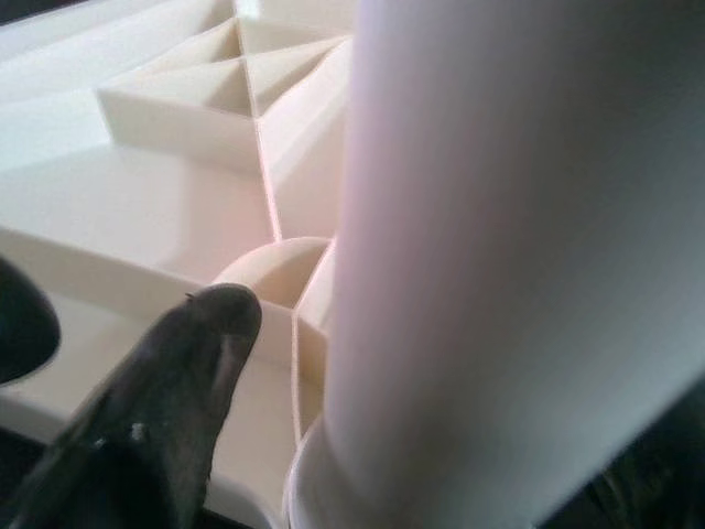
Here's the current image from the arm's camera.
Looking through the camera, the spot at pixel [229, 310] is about 0.08 m away.
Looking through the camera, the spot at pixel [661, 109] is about 0.05 m away.
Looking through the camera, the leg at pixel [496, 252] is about 0.05 m away.
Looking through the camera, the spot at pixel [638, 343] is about 0.05 m away.
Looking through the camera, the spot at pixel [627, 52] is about 0.06 m away.
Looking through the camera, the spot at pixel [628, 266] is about 0.05 m away.
